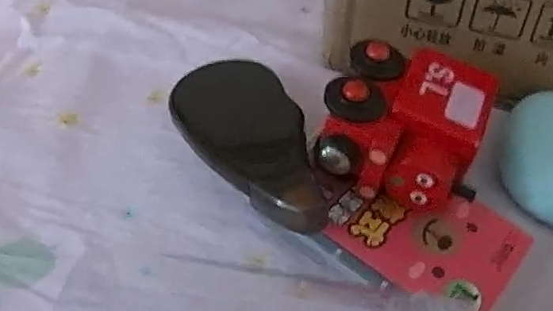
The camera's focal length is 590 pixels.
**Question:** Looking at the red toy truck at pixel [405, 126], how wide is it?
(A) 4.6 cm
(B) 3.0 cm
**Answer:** (A) 4.6 cm

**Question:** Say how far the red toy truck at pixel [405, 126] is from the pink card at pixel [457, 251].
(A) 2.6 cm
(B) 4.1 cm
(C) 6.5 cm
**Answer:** (B) 4.1 cm

